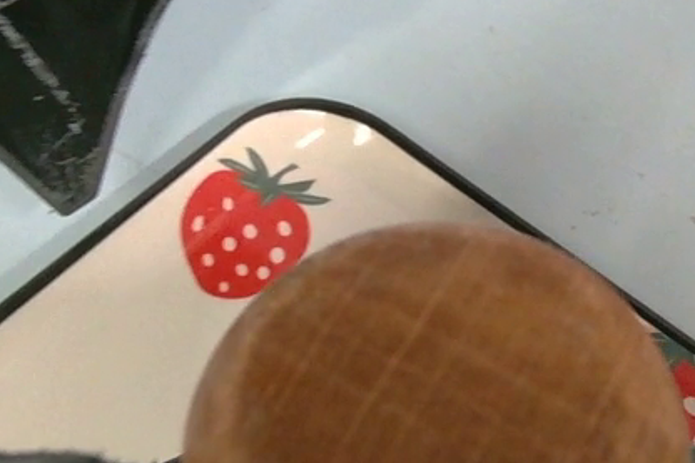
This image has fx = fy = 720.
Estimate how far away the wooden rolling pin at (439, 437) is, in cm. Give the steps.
Actual size ≈ 4.5 cm
Edges: (184, 437), (689, 437)
Apparent size = 689 − 184 = 505 px
Distance from the camera = focal length × actual size / apparent size = 720 × 4.5 / 505 = 6.4 cm
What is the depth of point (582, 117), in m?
0.367
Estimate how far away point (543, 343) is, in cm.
6.5
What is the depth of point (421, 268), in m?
0.070
